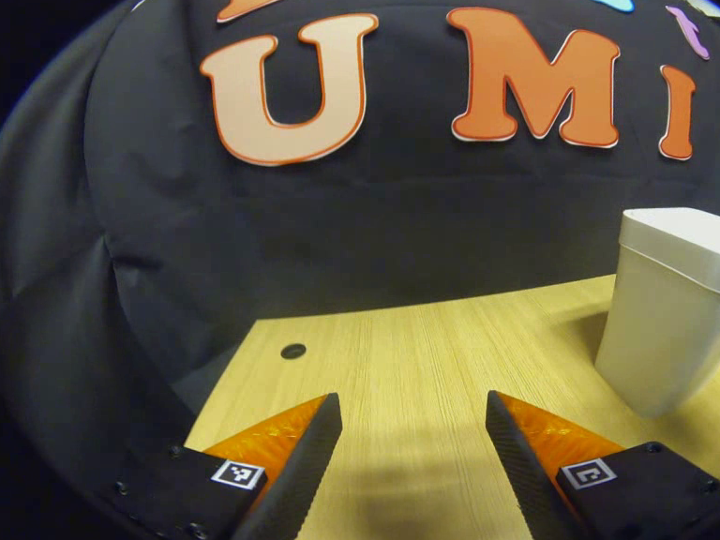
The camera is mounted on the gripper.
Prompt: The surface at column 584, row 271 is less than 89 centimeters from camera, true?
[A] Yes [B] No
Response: [A]

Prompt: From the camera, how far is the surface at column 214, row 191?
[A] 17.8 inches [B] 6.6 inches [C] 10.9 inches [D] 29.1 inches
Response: [A]

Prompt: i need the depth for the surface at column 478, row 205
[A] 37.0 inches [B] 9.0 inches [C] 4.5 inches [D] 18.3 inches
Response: [D]

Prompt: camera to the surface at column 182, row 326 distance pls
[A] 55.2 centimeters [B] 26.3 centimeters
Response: [A]

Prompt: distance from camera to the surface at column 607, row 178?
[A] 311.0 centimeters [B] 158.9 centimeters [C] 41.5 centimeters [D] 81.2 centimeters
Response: [C]

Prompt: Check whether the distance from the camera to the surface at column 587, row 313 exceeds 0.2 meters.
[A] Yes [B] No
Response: [A]

